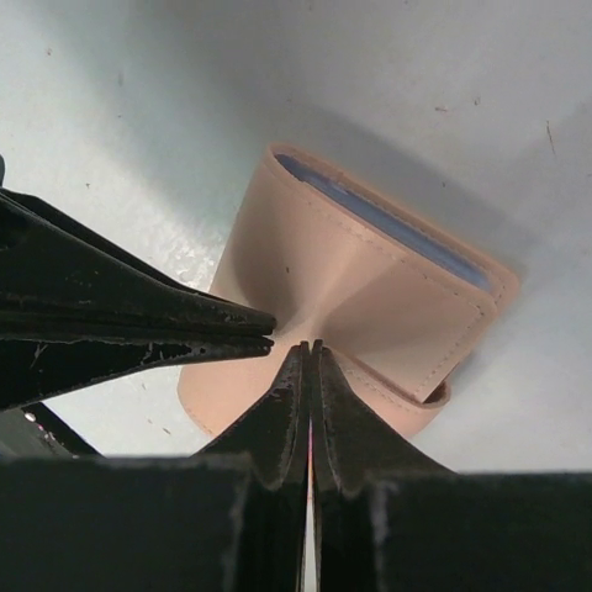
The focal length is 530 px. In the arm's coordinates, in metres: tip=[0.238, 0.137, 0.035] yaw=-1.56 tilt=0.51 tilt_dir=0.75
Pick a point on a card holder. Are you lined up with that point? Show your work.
Card holder: pixel (371, 284)
Going straight down, the gripper lands at: (341, 309)
Gap right in the image: about 0.015 m
Gap up in the image: about 0.025 m
Image right, in the arm's axes = (cos(yaw), sin(yaw)) = (cos(-1.56), sin(-1.56)) = (0.011, -1.000)
Image up, in the arm's axes = (-sin(yaw), cos(yaw)) = (1.000, 0.011)
Move = gap right * image right + gap up * image up = 0.015 * (0.011, -1.000) + 0.025 * (1.000, 0.011) = (0.025, -0.015) m
New position = tip + move = (0.238, 0.137) + (0.025, -0.015) = (0.263, 0.122) m
Length of the move = sqrt(0.025^2 + (-0.015)^2) = 0.029 m
Lined up (within 0.02 m)? 0.029 >= 0.02, so no
